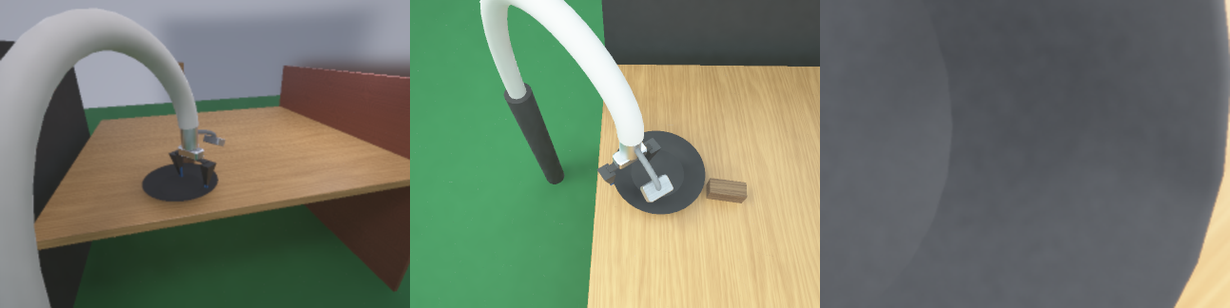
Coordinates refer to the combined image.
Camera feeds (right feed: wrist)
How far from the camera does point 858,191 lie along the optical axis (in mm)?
169

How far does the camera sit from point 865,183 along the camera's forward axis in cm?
16.8

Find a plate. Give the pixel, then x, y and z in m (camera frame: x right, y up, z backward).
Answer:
(858, 67), at (-0.035, 0.018, -0.152)

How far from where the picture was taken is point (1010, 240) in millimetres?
172

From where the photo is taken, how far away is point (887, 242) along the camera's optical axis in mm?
177

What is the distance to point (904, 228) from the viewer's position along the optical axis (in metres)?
0.175

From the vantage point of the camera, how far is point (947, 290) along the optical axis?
18.2 centimetres

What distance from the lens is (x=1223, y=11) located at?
0.132 m
